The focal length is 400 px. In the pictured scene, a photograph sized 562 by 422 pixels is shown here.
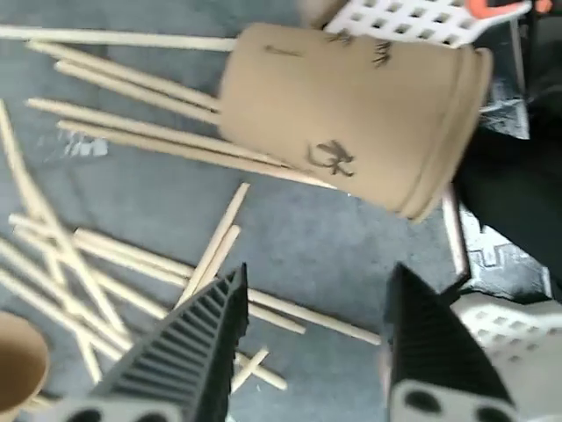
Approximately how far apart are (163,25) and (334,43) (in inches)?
4.10

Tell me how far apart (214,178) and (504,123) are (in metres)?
0.153

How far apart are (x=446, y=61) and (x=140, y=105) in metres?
0.160

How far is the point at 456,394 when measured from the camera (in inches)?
2.98

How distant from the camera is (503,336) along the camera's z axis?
0.217 m

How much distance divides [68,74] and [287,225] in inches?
5.93

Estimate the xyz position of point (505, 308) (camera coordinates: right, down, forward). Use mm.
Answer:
(120, 51, 212)

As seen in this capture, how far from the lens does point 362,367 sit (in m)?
0.240

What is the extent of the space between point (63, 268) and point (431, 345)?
0.242 m

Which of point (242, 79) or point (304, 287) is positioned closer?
point (242, 79)

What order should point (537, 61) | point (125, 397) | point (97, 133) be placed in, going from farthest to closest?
point (97, 133) > point (537, 61) > point (125, 397)

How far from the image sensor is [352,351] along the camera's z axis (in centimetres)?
23.9

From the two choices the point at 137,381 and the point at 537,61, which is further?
the point at 537,61

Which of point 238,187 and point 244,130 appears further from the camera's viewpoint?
point 238,187

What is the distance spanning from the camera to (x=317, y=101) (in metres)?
0.154

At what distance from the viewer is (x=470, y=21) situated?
182mm

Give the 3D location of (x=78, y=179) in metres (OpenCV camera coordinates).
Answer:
(-0.122, -0.019, 0.241)

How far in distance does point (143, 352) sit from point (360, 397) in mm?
194

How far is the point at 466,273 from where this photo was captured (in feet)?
0.709

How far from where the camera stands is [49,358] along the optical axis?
27.8 cm

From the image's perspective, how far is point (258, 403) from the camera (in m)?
0.259

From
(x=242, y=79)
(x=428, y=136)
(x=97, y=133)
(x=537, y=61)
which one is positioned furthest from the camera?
(x=97, y=133)

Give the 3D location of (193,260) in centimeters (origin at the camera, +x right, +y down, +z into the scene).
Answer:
(-5.3, 3.0, 24.2)
